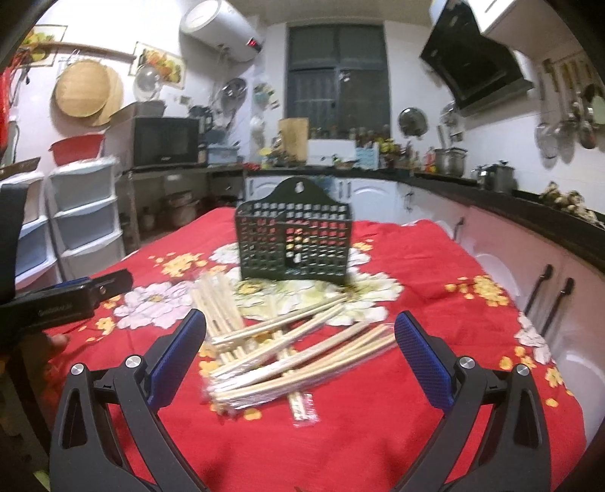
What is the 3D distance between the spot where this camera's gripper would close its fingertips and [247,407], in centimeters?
10.5

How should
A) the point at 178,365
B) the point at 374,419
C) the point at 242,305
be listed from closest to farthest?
1. the point at 178,365
2. the point at 374,419
3. the point at 242,305

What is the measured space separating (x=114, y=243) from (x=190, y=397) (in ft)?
3.357

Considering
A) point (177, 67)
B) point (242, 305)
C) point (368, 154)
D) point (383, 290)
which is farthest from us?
point (368, 154)

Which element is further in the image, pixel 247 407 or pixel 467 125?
pixel 467 125

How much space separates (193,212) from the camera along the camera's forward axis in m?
1.323

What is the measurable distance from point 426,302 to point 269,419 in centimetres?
26.3

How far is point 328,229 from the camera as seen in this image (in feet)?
1.085

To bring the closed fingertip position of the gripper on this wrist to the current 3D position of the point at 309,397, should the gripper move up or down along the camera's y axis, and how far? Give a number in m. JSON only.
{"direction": "down", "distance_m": 0.088}

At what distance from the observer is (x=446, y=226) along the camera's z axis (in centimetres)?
70.0

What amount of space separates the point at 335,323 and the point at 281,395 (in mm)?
122

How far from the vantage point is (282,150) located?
7.051 ft

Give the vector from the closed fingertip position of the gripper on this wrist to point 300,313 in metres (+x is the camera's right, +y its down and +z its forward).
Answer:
(-0.001, 0.043, 0.147)

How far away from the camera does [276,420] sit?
144 millimetres

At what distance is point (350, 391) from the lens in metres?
0.171

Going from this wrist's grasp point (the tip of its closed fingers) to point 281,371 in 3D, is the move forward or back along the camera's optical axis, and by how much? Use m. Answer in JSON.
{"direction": "forward", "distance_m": 0.063}

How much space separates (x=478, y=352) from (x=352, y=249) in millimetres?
340

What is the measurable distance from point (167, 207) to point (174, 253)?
3.071 ft

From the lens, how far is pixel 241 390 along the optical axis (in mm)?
158

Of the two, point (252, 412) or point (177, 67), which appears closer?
point (252, 412)

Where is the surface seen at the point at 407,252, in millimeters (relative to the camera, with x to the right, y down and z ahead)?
(231, 8, 468)

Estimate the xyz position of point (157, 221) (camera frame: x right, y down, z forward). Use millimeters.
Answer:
(-901, -171, 1255)

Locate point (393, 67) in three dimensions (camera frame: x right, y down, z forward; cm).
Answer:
(97.2, -189.6, 174.9)

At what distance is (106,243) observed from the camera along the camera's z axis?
74.4 cm

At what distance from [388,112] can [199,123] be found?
1.877m

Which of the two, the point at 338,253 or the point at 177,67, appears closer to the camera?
the point at 338,253

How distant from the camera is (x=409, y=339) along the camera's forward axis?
9.2 centimetres
